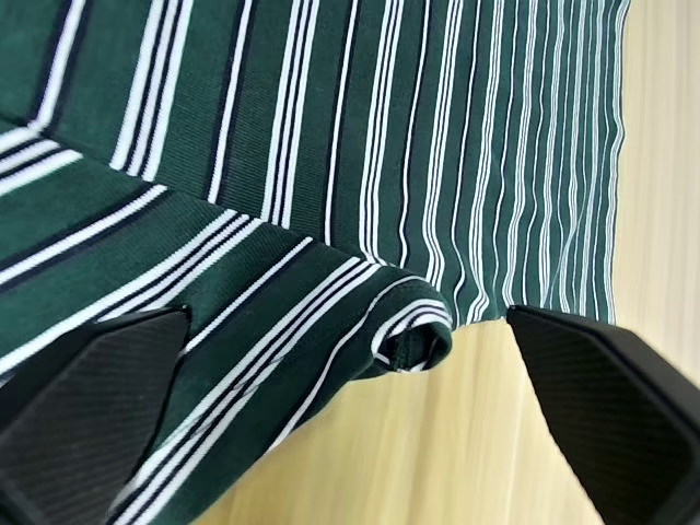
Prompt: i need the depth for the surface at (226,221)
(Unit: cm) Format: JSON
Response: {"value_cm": 10.6}

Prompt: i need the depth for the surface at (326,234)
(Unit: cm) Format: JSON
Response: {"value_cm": 12.6}

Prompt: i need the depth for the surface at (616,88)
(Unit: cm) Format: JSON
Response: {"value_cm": 29.5}

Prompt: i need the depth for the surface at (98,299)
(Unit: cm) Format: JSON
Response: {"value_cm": 8.7}

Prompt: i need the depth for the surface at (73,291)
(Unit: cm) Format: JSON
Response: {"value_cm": 8.4}

